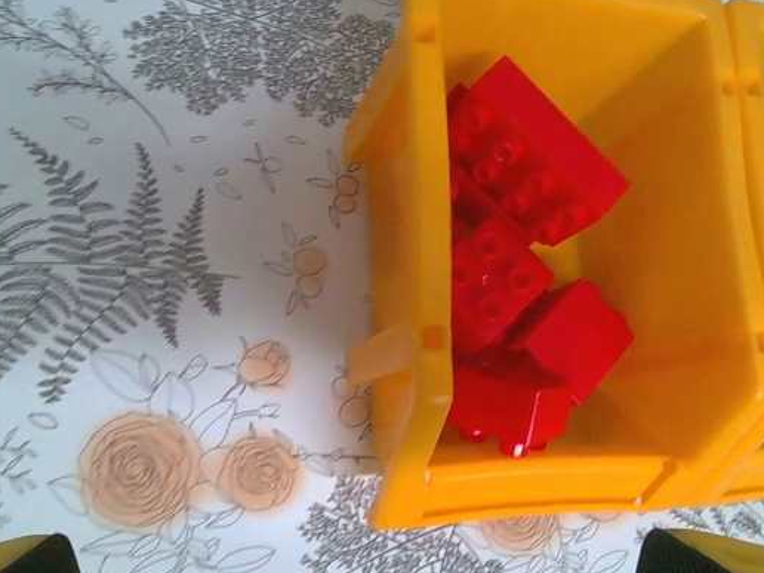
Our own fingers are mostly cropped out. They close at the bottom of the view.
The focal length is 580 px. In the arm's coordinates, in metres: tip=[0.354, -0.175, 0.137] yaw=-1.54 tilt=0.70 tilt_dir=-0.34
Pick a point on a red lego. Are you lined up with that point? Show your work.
Red lego: at (499, 274)
Spot straight below the gripper: (258, 507)
Error right in the picture ≈ 0.074 m
Error up in the picture ≈ 0.078 m
Picture right, in the arm's axes = (cos(yaw), sin(yaw)) = (cos(-1.54), sin(-1.54)) = (0.031, -1.000)
Picture up, in the arm's axes = (-sin(yaw), cos(yaw)) = (1.000, 0.031)
Move = error right × picture right + error up × picture up = 0.074 × (0.031, -1.000) + 0.078 × (1.000, 0.031) = (0.080, -0.072) m
Goal = tip + move = (0.354, -0.175) + (0.080, -0.072) = (0.434, -0.247) m
Length of the move = √(0.080² + (-0.072)²) = 0.108 m
Lined up (within 0.02 m)? 0.108 ≥ 0.02, so no
